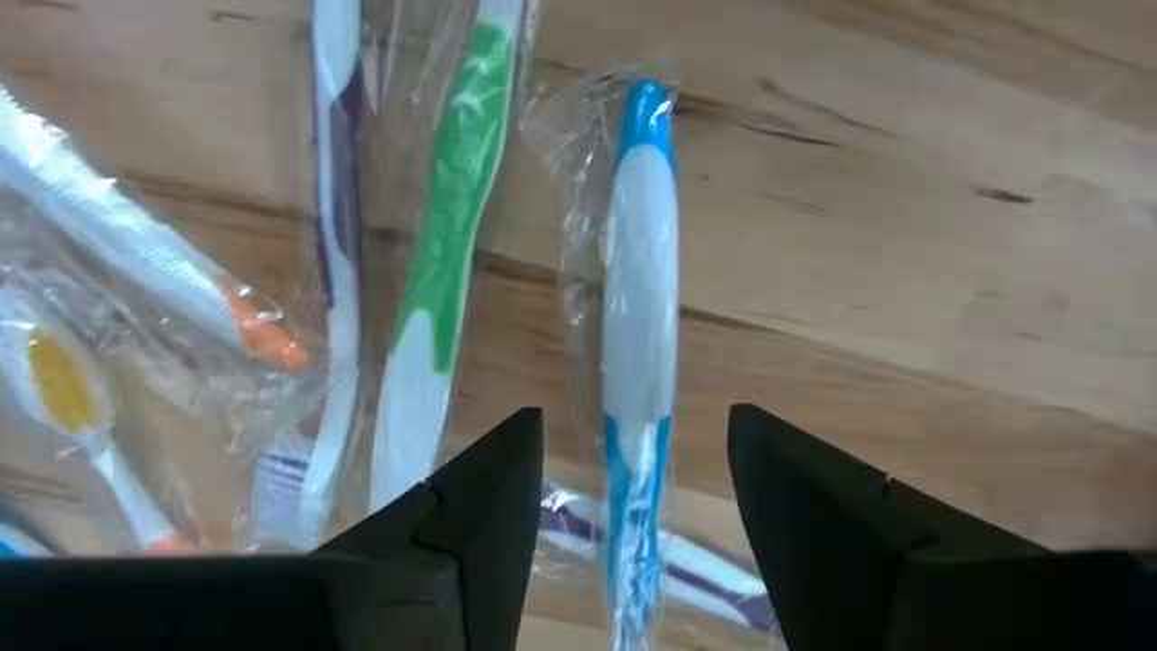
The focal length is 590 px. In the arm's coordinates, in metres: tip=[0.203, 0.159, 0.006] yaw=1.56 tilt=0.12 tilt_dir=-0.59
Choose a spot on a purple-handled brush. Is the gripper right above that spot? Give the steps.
Purple-handled brush: pixel (709, 584)
Spot straight below the gripper: (646, 408)
Offset right in the image ~ 0.019 m
Offset up in the image ~ -0.058 m
Image right, in the arm's axes = (cos(yaw), sin(yaw)) = (cos(1.56), sin(1.56)) = (0.011, 1.000)
Image up, in the arm's axes = (-sin(yaw), cos(yaw)) = (-1.000, 0.011)
Move = offset right * image right + offset up * image up = 0.019 * (0.011, 1.000) + (-0.058) * (-1.000, 0.011) = (0.058, 0.018) m
Goal = tip + move = (0.203, 0.159) + (0.058, 0.018) = (0.261, 0.177) m
Distance to move = sqrt(0.058**2 + 0.018**2) = 0.061 m
Lined up (within 0.02 m)? 0.061 >= 0.02, so no
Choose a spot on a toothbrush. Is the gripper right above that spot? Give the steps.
Toothbrush: pixel (472, 127)
Spot straight below the gripper: (646, 408)
Offset right in the image ~ -0.032 m
Offset up in the image ~ 0.052 m
Image right, in the arm's axes = (cos(yaw), sin(yaw)) = (cos(1.56), sin(1.56)) = (0.011, 1.000)
Image up, in the arm's axes = (-sin(yaw), cos(yaw)) = (-1.000, 0.011)
Move = offset right * image right + offset up * image up = -0.032 * (0.011, 1.000) + 0.052 * (-1.000, 0.011) = (-0.052, -0.031) m
Goal = tip + move = (0.203, 0.159) + (-0.052, -0.031) = (0.151, 0.128) m
Distance to move = sqrt((-0.052)**2 + (-0.031)**2) = 0.061 m
Lined up (within 0.02 m)? 0.061 >= 0.02, so no
